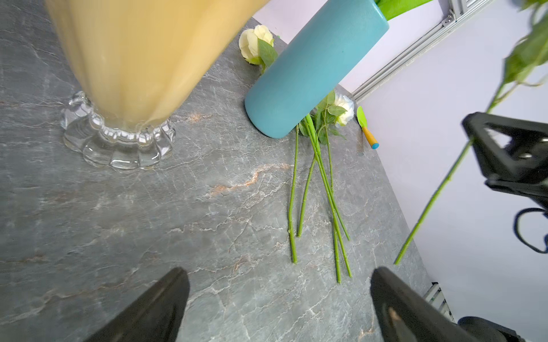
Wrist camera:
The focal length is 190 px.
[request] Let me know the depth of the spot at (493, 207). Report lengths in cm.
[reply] That's 52.7 cm.
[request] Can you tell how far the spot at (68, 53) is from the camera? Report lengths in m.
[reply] About 0.101 m from the camera.
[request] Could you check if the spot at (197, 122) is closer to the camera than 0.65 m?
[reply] Yes
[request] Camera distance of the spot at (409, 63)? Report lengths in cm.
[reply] Its depth is about 73.4 cm.
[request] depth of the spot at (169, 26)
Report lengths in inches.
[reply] Roughly 3.4 in from the viewpoint.
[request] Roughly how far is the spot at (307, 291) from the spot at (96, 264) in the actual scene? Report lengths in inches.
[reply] 9.4 in or so.
